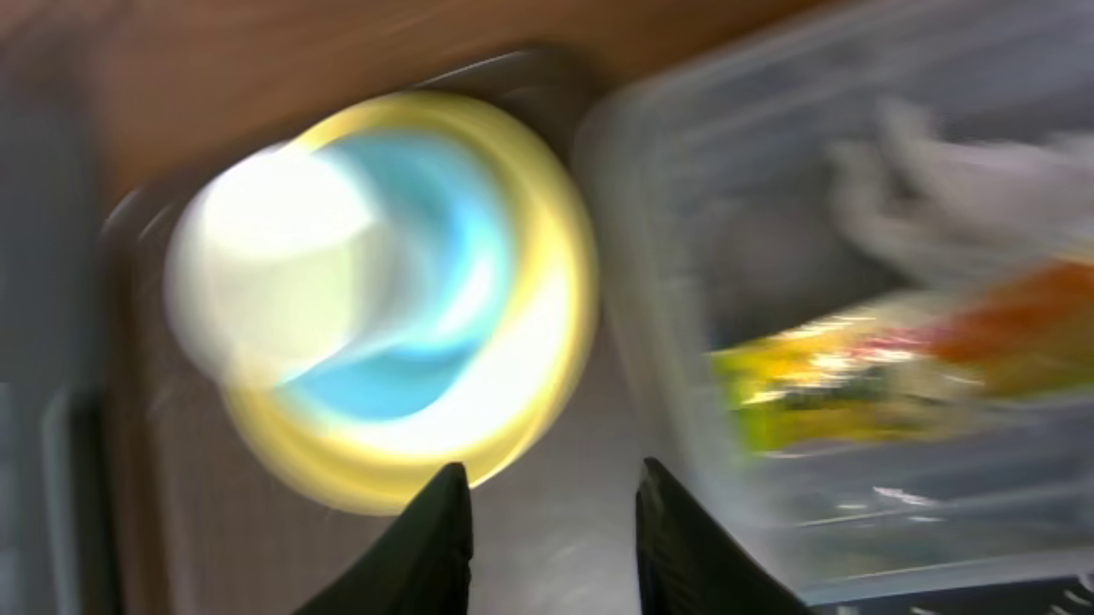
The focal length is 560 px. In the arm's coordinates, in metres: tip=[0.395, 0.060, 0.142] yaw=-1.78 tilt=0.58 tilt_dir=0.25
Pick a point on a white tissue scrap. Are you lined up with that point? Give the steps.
White tissue scrap: pixel (1000, 207)
Going straight down, the gripper lands at: (639, 414)
Error right in the image ≈ 0.120 m
Error up in the image ≈ 0.075 m
Image right, in the arm's axes = (cos(yaw), sin(yaw)) = (cos(-1.78), sin(-1.78)) = (-0.208, -0.978)
Image up, in the arm's axes = (-sin(yaw), cos(yaw)) = (0.978, -0.208)
Move = error right × image right + error up × image up = 0.120 × (-0.208, -0.978) + 0.075 × (0.978, -0.208) = (0.048, -0.133) m
Target = tip + move = (0.395, 0.060) + (0.048, -0.133) = (0.443, -0.073) m
Length of the move = √(0.048² + (-0.133)²) = 0.141 m
Lined up (within 0.02 m)? 0.141 ≥ 0.02, so no
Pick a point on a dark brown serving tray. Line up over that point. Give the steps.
Dark brown serving tray: pixel (233, 547)
Going straight down, the gripper lands at: (639, 414)
Error right in the image ≈ -0.212 m
Error up in the image ≈ -0.078 m
Image right, in the arm's axes = (cos(yaw), sin(yaw)) = (cos(-1.78), sin(-1.78)) = (-0.208, -0.978)
Image up, in the arm's axes = (-sin(yaw), cos(yaw)) = (0.978, -0.208)
Move = error right × image right + error up × image up = -0.212 × (-0.208, -0.978) + (-0.078) × (0.978, -0.208) = (-0.032, 0.224) m
Target = tip + move = (0.395, 0.060) + (-0.032, 0.224) = (0.363, 0.284) m
Length of the move = √((-0.032)² + 0.224²) = 0.226 m
Lined up already (within 0.02 m)? 0.226 ≥ 0.02, so no
